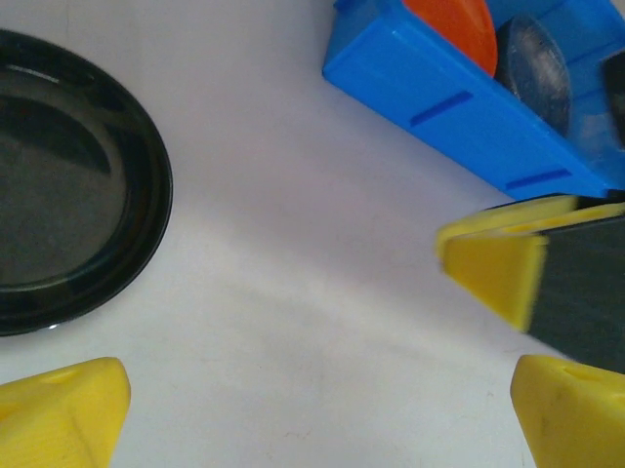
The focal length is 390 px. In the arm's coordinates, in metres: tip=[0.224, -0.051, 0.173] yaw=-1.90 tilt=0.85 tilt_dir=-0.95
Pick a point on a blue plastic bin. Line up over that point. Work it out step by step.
Blue plastic bin: pixel (458, 107)
Going straight down, the gripper lands at: (169, 341)
Offset right in the picture ≈ 0.189 m
Offset up in the picture ≈ 0.172 m
Picture right, in the arm's axes = (cos(yaw), sin(yaw)) = (cos(-1.90), sin(-1.90)) = (-0.323, -0.946)
Picture up, in the arm's axes = (-sin(yaw), cos(yaw)) = (0.946, -0.323)
Move = offset right × picture right + offset up × picture up = 0.189 × (-0.323, -0.946) + 0.172 × (0.946, -0.323) = (0.102, -0.234) m
Target = tip + move = (0.224, -0.051) + (0.102, -0.234) = (0.326, -0.285) m
Length of the move = √(0.102² + (-0.234)²) = 0.255 m
Lined up already (within 0.02 m)? 0.255 ≥ 0.02, so no
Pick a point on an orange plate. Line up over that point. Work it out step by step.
Orange plate: pixel (449, 24)
Going straight down, the gripper lands at: (169, 341)
Offset right in the picture ≈ 0.227 m
Offset up in the picture ≈ 0.286 m
Picture right, in the arm's axes = (cos(yaw), sin(yaw)) = (cos(-1.90), sin(-1.90)) = (-0.323, -0.946)
Picture up, in the arm's axes = (-sin(yaw), cos(yaw)) = (0.946, -0.323)
Move = offset right × picture right + offset up × picture up = 0.227 × (-0.323, -0.946) + 0.286 × (0.946, -0.323) = (0.197, -0.307) m
Target = tip + move = (0.224, -0.051) + (0.197, -0.307) = (0.421, -0.358) m
Length of the move = √(0.197² + (-0.307)²) = 0.365 m
Lined up already (within 0.02 m)? 0.365 ≥ 0.02, so no
